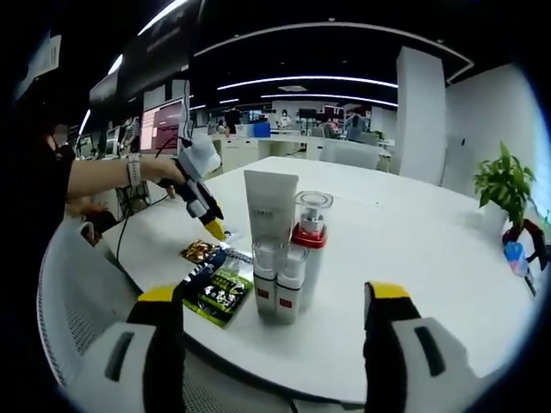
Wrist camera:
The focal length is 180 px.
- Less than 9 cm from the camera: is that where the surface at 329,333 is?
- no
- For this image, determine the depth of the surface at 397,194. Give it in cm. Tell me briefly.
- Measured from the camera, the surface at 397,194 is 65.4 cm away.
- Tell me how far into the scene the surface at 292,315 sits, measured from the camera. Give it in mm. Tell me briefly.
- The surface at 292,315 sits 199 mm from the camera.
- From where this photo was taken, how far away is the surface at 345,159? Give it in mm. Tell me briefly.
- The surface at 345,159 lies at roughly 1203 mm from the camera.
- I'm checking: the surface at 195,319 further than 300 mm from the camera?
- no
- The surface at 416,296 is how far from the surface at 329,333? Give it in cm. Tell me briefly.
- The surface at 329,333 and the surface at 416,296 are 17.8 cm apart.
